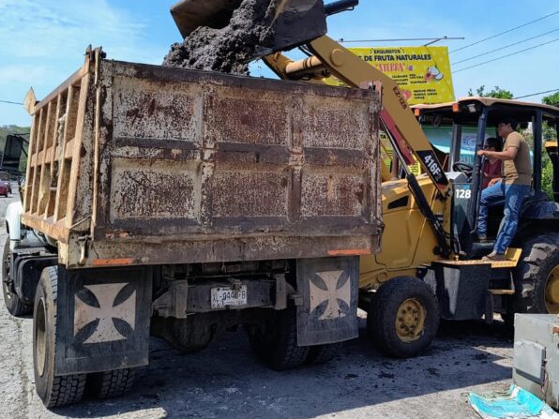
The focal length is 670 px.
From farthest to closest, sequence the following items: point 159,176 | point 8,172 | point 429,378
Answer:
point 8,172, point 429,378, point 159,176

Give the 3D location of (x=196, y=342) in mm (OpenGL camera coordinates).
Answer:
(-679, -1101, -5780)

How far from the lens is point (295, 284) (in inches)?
226

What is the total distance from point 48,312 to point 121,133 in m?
1.57

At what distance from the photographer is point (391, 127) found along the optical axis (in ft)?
22.4

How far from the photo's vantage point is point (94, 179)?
4753 millimetres

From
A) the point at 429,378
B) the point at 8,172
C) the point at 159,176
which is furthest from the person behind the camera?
the point at 8,172

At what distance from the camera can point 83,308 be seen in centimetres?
500

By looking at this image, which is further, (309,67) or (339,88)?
(309,67)

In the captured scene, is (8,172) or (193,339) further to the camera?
(8,172)

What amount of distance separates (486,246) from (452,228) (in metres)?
0.47

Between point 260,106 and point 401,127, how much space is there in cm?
218

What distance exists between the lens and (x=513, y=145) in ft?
23.2

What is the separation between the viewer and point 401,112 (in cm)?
690

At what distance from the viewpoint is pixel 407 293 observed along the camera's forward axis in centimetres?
655

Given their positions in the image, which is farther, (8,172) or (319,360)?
(8,172)

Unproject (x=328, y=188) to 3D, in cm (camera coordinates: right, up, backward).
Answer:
(41, 17, -558)

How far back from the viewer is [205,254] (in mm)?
5152

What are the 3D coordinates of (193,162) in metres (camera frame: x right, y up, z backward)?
(-0.63, 0.35, -5.05)

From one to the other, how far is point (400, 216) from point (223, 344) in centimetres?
234

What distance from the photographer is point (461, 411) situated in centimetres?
518

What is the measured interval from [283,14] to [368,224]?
6.63 ft

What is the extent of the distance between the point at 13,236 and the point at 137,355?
4779 millimetres
